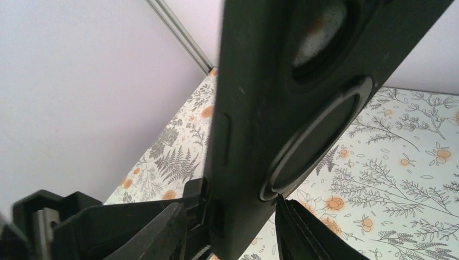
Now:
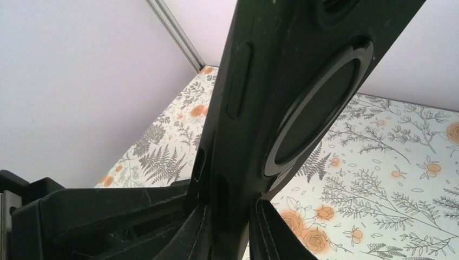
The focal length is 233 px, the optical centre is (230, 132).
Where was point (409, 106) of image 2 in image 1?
[417, 94]
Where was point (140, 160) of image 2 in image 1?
[156, 162]
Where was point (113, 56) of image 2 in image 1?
[126, 64]
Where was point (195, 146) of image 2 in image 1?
[207, 146]
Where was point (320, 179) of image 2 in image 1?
[329, 170]
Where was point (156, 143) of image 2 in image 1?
[170, 145]
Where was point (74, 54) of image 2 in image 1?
[90, 66]
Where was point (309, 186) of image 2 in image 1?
[318, 178]
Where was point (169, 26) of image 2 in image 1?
[176, 32]
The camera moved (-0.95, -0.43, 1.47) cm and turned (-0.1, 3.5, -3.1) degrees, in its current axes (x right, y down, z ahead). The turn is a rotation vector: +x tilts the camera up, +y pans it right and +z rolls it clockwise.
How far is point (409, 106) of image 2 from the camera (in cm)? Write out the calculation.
In image 1: (417, 94)
Lens distortion: small
Corrected for the turn = (417, 94) rotated by (0.1, -3.5, 3.1) degrees = (396, 105)
Disparity in x = 396 - 409 = -13 px
Pixels from centre = 396 - 230 = 166 px
Depth = (focal length * move right - pixels from centre * move ahead) / disparity = (233 * (-0.95) - 166 * 1.47) / (-13) = (-221.35 - 244.02) / (-13) = -465.37 / (-13) = 35.8 cm
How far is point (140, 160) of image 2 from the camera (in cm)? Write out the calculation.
In image 1: (156, 162)
Lens distortion: small
Corrected for the turn = (156, 162) rotated by (0.1, -3.5, 3.1) degrees = (138, 158)
Disparity in x = 138 - 140 = -2 px, too small to triangulate
Depth by eye ≈ 57.8 cm
